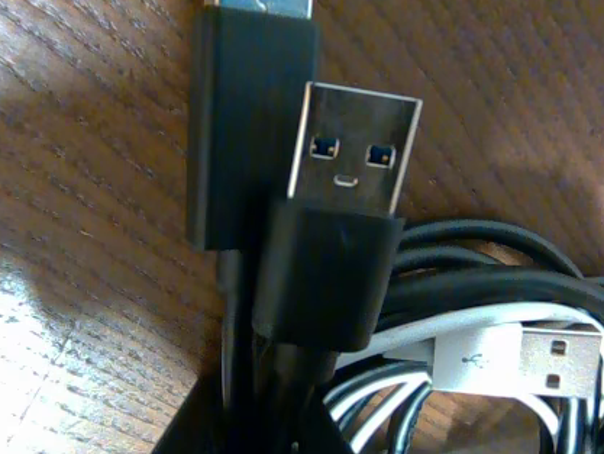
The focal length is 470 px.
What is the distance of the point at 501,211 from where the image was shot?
3.78 inches

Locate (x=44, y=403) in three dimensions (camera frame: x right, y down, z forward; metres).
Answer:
(-0.048, 0.033, 0.082)

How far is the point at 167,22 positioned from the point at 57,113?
0.76 inches

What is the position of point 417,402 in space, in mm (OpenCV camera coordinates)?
(24, 37, 102)

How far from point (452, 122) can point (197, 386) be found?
2.55 inches

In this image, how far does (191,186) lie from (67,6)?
27 millimetres

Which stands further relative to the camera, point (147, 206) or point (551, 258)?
point (551, 258)

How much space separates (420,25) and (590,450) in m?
0.100

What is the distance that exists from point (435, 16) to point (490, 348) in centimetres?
6.0

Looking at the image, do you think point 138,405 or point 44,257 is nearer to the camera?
point 44,257

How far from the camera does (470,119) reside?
0.083 metres

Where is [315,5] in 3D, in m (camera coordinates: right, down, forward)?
(0.002, -0.030, 0.066)

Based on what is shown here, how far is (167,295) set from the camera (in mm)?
80

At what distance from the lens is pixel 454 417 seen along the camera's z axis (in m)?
0.122

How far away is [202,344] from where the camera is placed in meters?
0.087

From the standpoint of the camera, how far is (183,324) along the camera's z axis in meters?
0.084

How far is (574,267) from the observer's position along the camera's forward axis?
0.342ft

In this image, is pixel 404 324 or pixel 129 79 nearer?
pixel 129 79

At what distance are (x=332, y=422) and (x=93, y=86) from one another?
2.40 inches

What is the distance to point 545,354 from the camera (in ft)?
0.313

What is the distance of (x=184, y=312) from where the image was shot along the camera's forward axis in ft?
0.271
